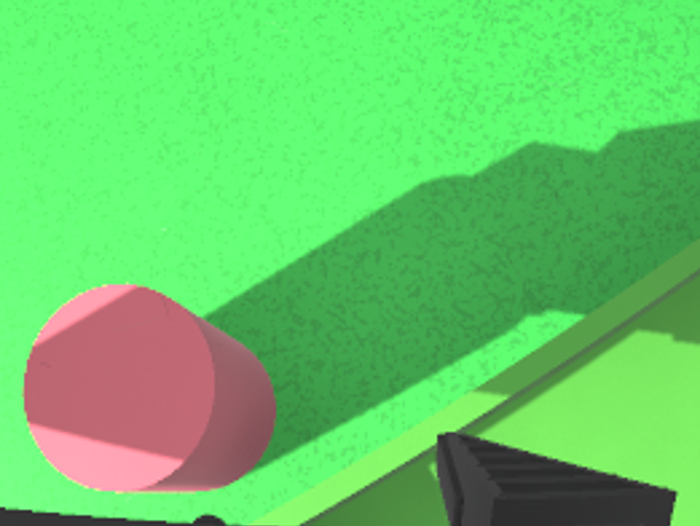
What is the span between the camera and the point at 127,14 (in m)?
0.26

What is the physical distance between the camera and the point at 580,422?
203 mm

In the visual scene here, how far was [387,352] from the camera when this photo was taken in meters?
0.22

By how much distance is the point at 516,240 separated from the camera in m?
0.22

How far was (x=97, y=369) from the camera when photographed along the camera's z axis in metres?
0.17

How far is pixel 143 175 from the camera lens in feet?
0.79

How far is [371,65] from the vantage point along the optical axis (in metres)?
0.24

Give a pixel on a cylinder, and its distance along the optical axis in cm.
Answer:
(146, 395), 16.6 cm

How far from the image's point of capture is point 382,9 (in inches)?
9.59
